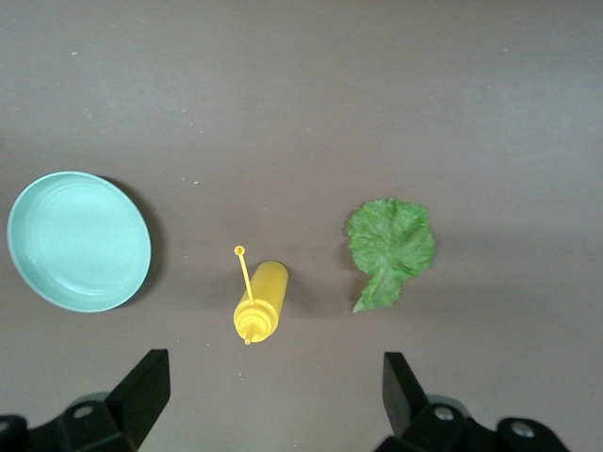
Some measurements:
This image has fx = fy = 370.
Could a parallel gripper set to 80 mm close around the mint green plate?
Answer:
no
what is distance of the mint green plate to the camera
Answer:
512 mm
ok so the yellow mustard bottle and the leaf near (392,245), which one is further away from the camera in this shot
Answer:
the leaf
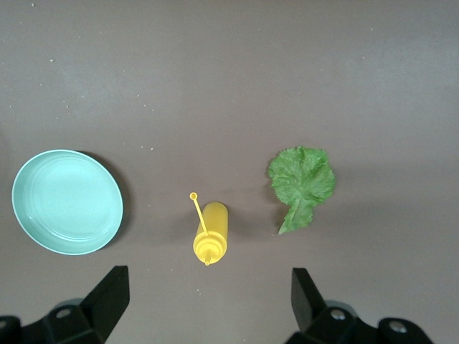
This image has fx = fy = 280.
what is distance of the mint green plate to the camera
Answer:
514 mm
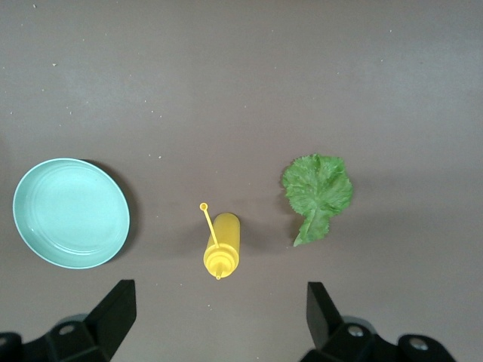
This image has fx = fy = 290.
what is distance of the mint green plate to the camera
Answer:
514 mm
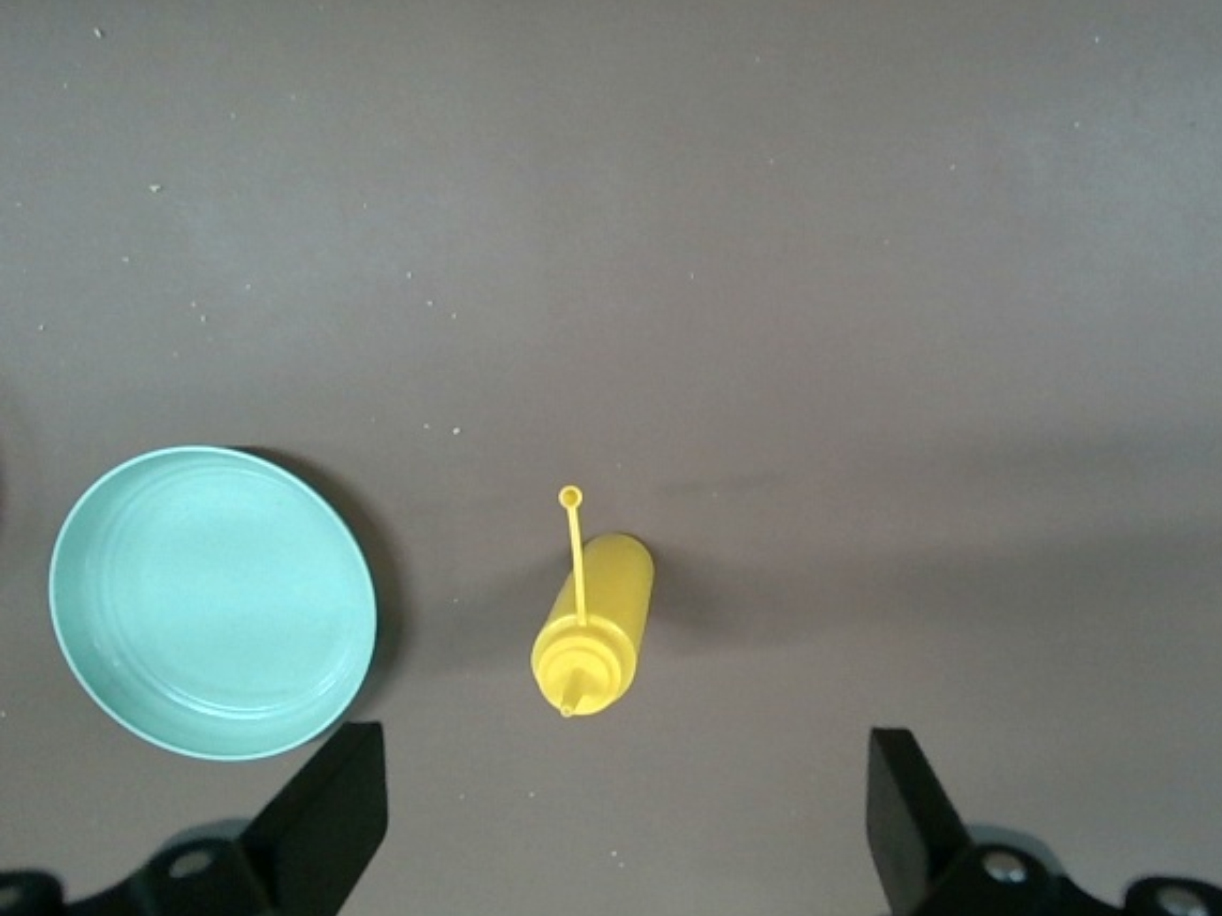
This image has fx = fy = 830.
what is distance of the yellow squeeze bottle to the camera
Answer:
362 mm
